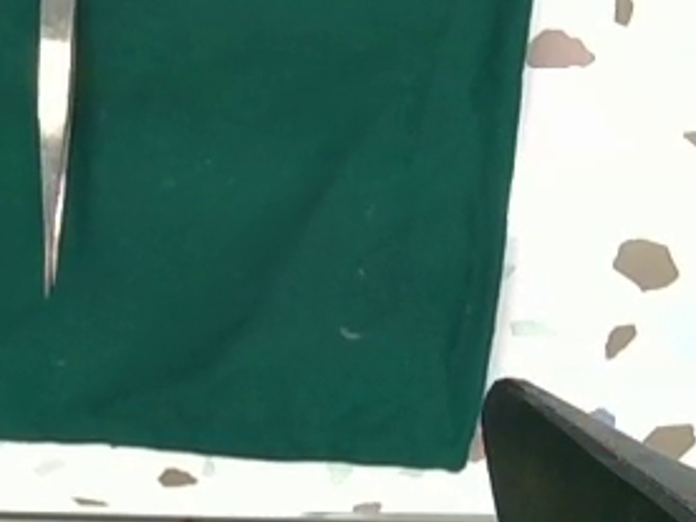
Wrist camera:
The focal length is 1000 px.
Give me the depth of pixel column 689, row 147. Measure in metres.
0.316
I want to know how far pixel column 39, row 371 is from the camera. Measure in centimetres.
32.0
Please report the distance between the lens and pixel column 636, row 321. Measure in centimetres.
33.2
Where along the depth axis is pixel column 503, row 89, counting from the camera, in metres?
0.303
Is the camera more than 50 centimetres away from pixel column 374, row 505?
nope
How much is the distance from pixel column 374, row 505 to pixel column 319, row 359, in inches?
2.4
